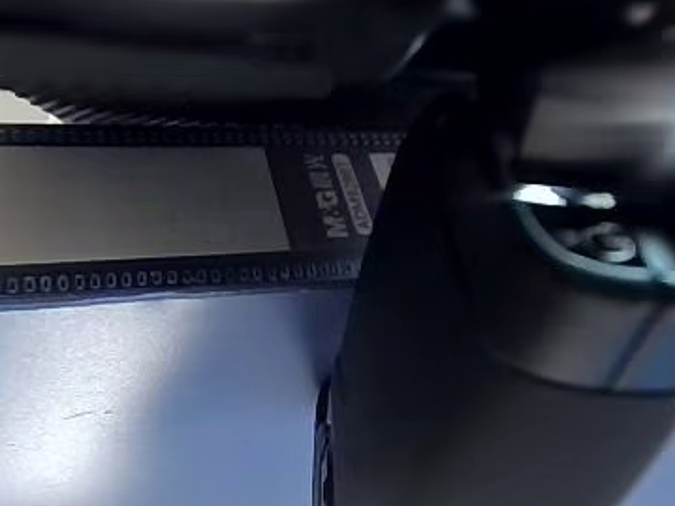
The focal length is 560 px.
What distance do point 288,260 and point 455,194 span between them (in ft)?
0.127

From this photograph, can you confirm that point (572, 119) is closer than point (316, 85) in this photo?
Yes

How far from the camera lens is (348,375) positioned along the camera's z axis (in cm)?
7.0

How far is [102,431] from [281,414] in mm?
31

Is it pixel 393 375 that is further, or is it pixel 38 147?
pixel 38 147

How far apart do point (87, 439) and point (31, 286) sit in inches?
1.31

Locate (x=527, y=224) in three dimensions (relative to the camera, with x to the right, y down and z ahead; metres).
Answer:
(0.015, -0.002, 0.047)

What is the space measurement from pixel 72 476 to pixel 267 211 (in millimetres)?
63

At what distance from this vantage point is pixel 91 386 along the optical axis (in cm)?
8.4

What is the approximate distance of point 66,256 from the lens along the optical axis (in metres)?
0.077

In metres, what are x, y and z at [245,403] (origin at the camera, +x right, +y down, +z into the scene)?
(-0.016, 0.026, 0.095)

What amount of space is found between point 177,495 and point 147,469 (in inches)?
0.46

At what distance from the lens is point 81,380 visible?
3.27 inches

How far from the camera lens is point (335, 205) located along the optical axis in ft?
0.298

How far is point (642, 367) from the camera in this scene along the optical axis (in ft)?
0.155

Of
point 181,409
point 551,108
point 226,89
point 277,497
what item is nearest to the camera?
point 551,108

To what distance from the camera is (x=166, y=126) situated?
0.094m

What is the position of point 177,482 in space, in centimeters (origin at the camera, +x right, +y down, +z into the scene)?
(-3.2, 4.5, 10.6)

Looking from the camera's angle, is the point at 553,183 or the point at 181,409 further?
the point at 181,409

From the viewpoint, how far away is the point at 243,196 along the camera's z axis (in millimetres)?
90

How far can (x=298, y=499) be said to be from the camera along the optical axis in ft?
0.386

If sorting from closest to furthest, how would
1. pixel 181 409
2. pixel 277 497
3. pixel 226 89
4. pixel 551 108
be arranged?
pixel 551 108, pixel 226 89, pixel 181 409, pixel 277 497

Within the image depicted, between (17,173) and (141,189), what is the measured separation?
0.020 metres
